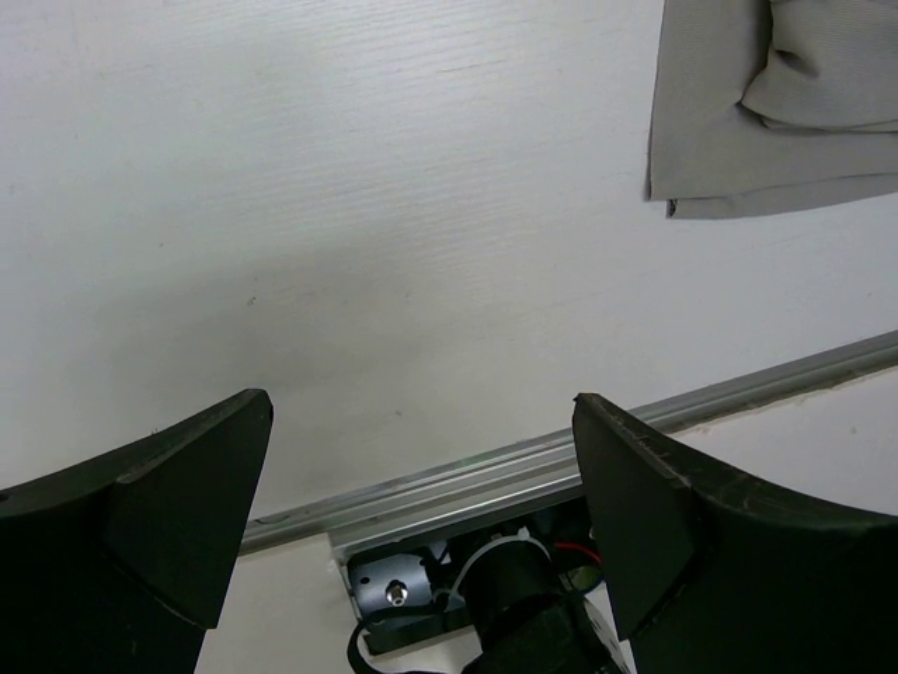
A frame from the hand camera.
Query: The grey cloth near (775, 118) closer than 20 inches to the fingertips?
Options: Yes | No
Result: Yes
